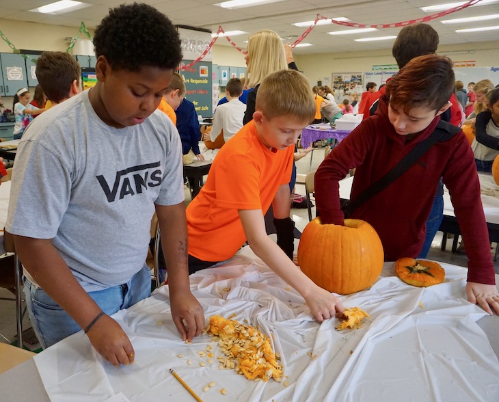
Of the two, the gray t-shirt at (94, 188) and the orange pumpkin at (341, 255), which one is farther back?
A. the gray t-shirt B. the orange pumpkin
B
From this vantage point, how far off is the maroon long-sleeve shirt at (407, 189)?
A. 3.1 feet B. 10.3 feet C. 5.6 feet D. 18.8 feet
C
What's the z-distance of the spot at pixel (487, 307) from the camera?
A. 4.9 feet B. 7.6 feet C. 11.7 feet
A
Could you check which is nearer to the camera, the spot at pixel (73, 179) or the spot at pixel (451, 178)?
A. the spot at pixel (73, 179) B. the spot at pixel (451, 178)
A
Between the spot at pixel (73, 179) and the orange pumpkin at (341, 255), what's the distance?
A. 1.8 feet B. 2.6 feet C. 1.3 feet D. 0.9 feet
B
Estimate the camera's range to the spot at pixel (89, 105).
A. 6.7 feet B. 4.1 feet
B
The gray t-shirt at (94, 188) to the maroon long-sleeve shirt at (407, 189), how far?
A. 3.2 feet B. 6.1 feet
A
